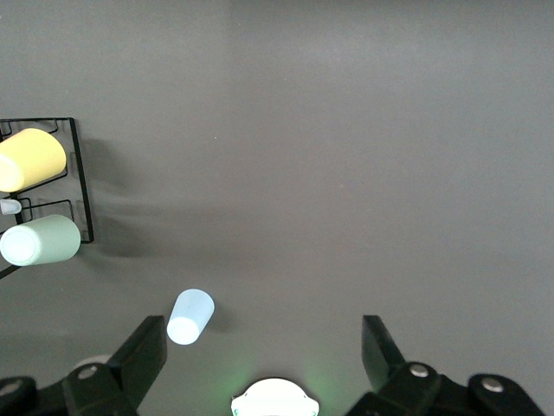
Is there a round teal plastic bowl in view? nope
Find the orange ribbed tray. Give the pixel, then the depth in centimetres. no orange ribbed tray visible
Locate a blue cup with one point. (191,316)
